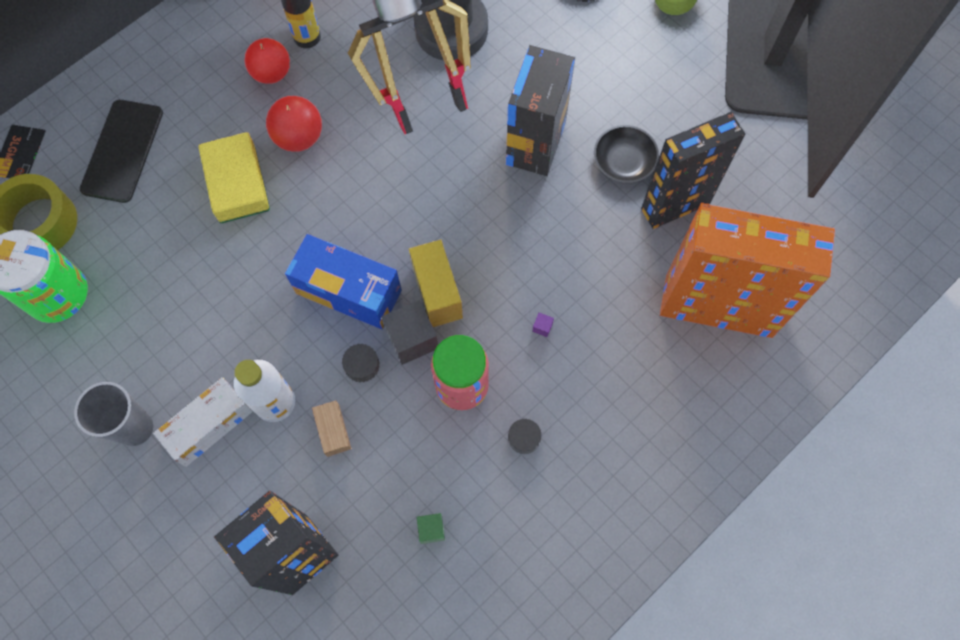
Input: Can you tell if the box at (202, 422) is more than 1.6 metres away from the camera? Answer yes or no.
Output: no
Input: How far away from the viewer does the cube at (430, 528) sit in m? Round it.
Output: About 1.1 metres from the camera.
Input: How far is the surface at (619, 208) to the cube at (430, 528) in m? Round it.
Output: Close to 0.5 metres.
Input: Need depth of the surface at (481, 484) from the camera. Use m. Round it.
Output: Approximately 1.2 metres.
